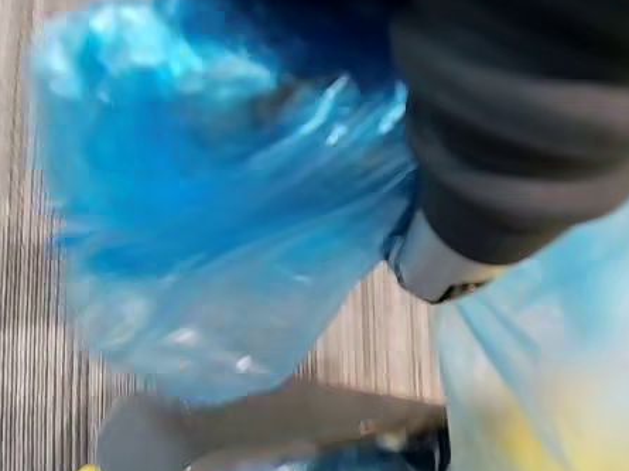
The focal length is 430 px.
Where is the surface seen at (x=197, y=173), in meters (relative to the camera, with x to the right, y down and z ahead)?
(-0.023, -0.012, 0.089)

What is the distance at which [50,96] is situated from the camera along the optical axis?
0.100 meters

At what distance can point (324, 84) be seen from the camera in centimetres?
7.9

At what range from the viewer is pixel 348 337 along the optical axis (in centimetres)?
73.5

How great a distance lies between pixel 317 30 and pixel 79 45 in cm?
4.8

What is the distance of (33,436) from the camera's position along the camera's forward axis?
0.526 meters

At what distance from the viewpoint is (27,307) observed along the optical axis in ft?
1.780

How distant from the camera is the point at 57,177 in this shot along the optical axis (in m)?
0.099

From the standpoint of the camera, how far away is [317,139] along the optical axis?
0.267 ft

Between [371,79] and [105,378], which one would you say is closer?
[371,79]

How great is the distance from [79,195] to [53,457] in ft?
1.851

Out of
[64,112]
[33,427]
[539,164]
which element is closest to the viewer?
[539,164]

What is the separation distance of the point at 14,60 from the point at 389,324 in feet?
2.150

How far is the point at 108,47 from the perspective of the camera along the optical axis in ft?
0.289

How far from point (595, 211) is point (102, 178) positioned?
0.304ft

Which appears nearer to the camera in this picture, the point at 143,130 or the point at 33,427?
the point at 143,130

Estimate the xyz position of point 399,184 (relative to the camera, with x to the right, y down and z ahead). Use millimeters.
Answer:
(17, -10, 82)

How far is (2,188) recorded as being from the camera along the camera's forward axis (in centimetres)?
54.6

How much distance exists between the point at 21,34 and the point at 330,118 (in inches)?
25.38

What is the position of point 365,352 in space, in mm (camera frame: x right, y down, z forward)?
(91, 209, 748)

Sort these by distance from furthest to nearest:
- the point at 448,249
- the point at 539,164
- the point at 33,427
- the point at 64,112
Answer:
the point at 33,427, the point at 64,112, the point at 448,249, the point at 539,164

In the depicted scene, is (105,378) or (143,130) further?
(105,378)
